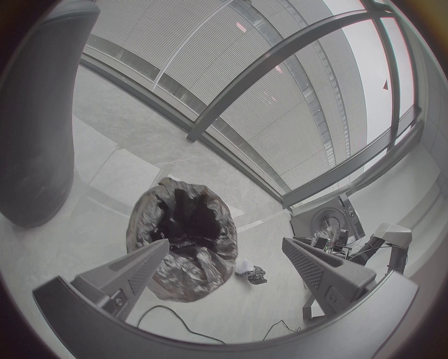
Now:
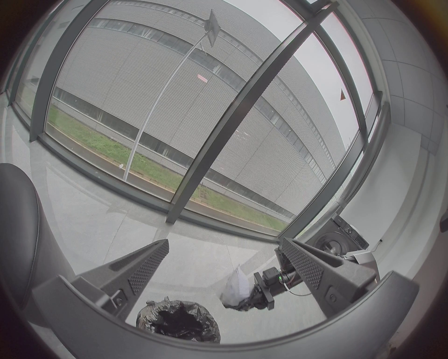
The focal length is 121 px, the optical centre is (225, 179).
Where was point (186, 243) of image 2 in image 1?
[203, 163]
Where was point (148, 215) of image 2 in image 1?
[170, 126]
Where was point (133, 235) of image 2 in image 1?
[150, 137]
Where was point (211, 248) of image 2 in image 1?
[225, 177]
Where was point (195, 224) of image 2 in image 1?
[214, 150]
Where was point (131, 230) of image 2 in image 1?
[149, 133]
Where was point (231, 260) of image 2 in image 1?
[241, 196]
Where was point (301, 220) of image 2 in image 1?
[311, 188]
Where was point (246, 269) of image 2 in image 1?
[252, 210]
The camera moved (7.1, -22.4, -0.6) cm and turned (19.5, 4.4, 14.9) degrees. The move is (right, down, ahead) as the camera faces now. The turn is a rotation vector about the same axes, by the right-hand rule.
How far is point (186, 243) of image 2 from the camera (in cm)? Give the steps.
Match in image 1: (203, 163)
Lens distortion: too large to triangulate
Depth ≈ 71.6 cm
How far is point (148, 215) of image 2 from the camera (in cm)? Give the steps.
Match in image 1: (170, 126)
Lens distortion: too large to triangulate
Depth ≈ 70.0 cm
